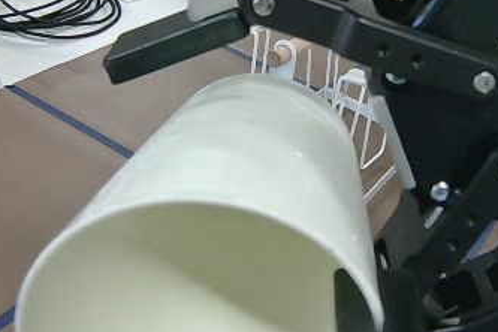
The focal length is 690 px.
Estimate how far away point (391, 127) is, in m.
0.18
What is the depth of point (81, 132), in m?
0.67
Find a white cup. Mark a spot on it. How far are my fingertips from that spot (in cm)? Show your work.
Where the fingertips would meet: pixel (383, 312), depth ≈ 16.0 cm
White cup: pixel (201, 259), depth ≈ 18.3 cm
Ahead = object depth − fingertip depth = 18.3 − 16.0 = 2.3 cm
Right of the fingertips ≈ -4.6 cm
Down from the fingertips ≈ -0.6 cm
Distance = √(ahead² + right² + down²) = √(2.3² + (-4.6)² + (-0.6)²) = 5.2 cm
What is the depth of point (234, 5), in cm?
17.0
